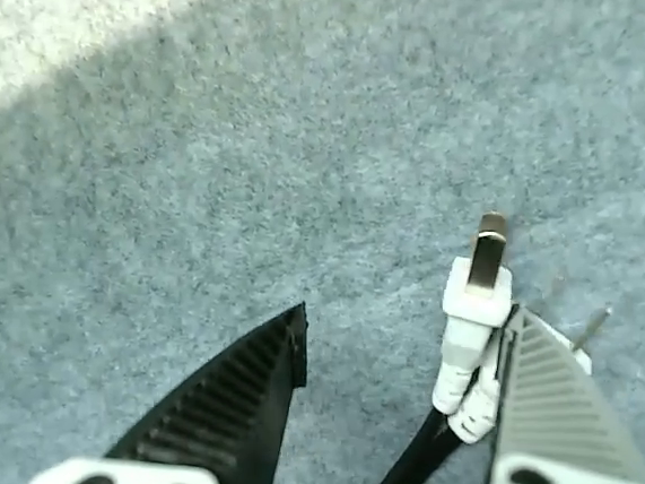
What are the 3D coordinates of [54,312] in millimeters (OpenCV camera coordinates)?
(-82, 22, 159)

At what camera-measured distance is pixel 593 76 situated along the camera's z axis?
0.357ft

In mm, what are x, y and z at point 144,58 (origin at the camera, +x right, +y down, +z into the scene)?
(-45, -46, 129)

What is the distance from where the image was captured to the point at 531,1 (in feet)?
0.35

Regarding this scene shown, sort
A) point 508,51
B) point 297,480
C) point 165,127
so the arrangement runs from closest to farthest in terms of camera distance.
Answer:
point 508,51 < point 165,127 < point 297,480

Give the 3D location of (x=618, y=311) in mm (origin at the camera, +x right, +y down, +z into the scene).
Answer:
(72, 17, 123)

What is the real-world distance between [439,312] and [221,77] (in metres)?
0.08

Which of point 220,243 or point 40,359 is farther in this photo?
point 40,359

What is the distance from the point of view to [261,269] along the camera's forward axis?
0.14 meters

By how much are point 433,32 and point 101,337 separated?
12.8 cm

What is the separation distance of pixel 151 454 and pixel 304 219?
0.224 ft

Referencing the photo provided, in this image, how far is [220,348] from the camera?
0.15m

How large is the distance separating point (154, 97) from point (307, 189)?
0.150 ft

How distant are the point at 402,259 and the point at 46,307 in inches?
4.35

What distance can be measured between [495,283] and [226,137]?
0.07 meters

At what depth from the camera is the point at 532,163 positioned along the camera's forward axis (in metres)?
0.12

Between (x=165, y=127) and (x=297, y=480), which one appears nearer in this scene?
(x=165, y=127)

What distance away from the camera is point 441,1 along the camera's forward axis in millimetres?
111

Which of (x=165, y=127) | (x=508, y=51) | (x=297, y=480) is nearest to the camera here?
(x=508, y=51)

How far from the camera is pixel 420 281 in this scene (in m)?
0.13

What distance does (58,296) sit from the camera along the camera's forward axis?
0.16 metres

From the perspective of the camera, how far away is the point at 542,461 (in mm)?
76

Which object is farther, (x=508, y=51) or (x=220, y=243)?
(x=220, y=243)
